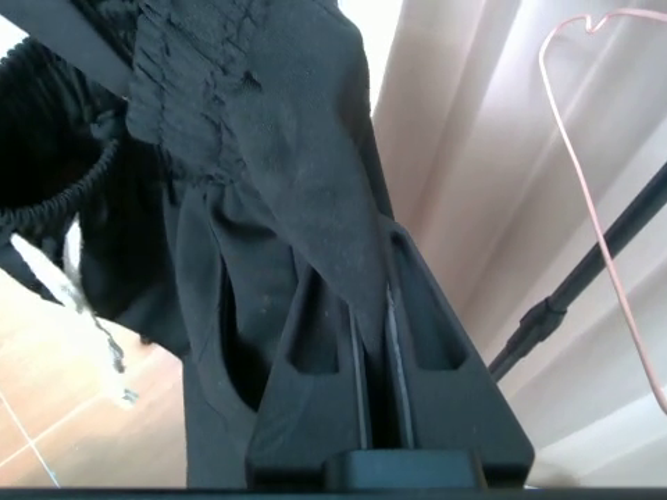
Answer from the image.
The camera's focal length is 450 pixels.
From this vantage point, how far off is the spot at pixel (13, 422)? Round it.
42 inches
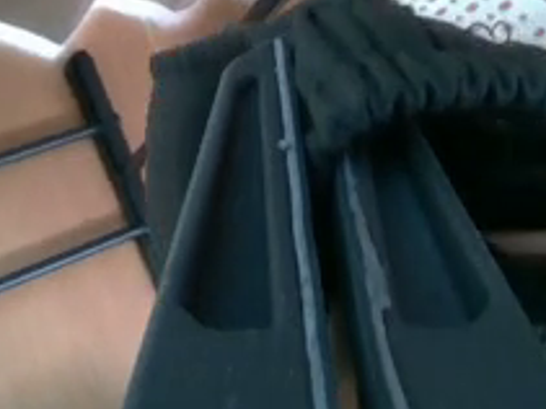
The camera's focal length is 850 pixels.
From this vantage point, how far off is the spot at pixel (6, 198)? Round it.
45 inches
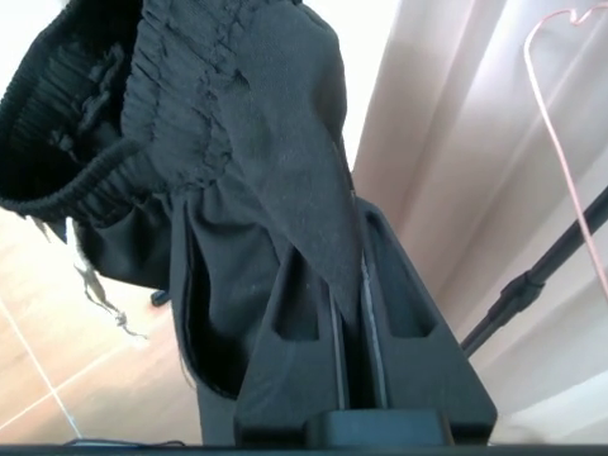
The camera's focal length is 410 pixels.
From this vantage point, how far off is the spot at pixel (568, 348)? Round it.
31 inches
